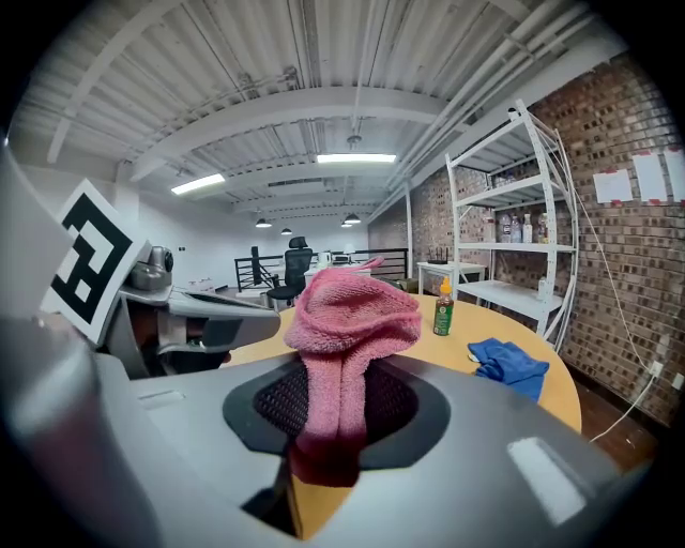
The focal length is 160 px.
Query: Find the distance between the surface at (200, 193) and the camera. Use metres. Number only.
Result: 3.11
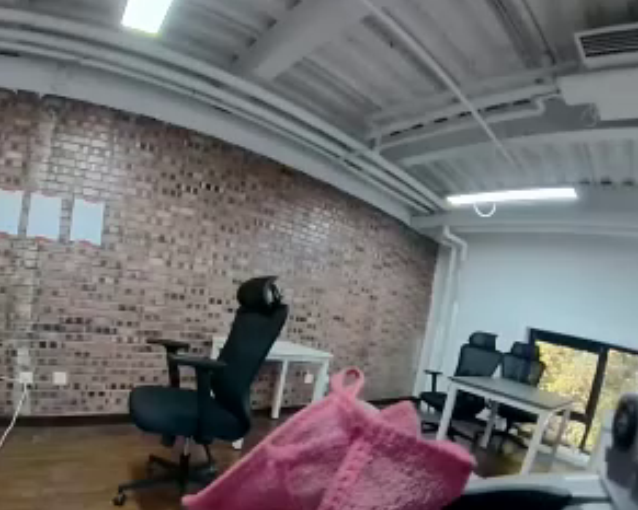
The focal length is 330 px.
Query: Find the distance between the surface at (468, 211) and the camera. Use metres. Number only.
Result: 4.20
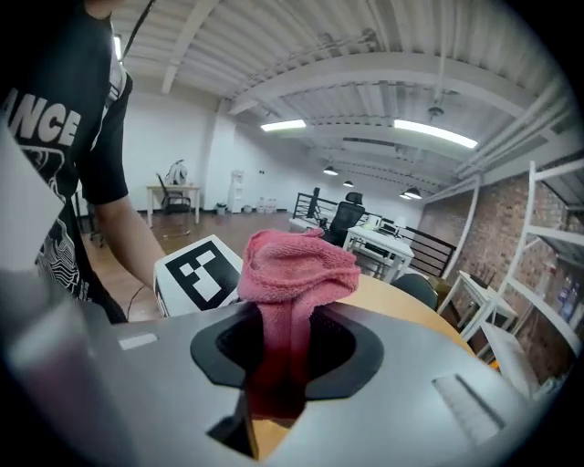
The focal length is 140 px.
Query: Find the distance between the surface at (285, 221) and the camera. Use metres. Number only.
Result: 4.41
